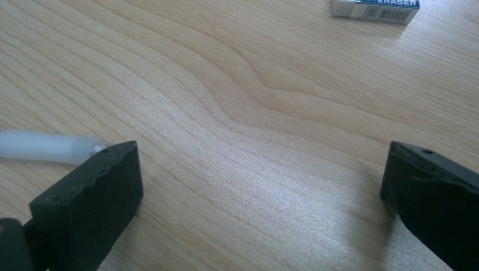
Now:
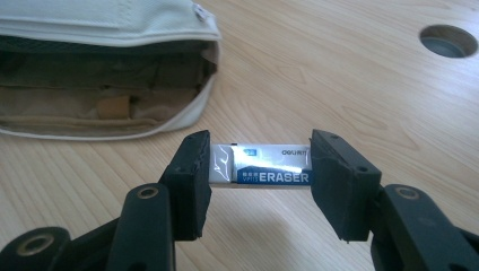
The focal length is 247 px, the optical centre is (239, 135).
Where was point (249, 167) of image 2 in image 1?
out of view
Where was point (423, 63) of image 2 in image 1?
out of view
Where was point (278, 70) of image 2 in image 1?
out of view
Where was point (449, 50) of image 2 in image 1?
out of view
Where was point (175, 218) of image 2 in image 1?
on the gripper
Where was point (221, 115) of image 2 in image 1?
out of view
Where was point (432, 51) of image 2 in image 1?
out of view
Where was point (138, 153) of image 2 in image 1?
out of view
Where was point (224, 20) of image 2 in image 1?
out of view
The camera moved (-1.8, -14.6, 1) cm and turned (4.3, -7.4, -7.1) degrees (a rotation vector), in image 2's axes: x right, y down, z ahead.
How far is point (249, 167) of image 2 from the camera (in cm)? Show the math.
In image 1: out of view, so can't triangulate
Estimated depth ~ 8.8 cm
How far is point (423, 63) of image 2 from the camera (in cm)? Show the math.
In image 1: out of view, so can't triangulate
Estimated depth ~ 22.0 cm
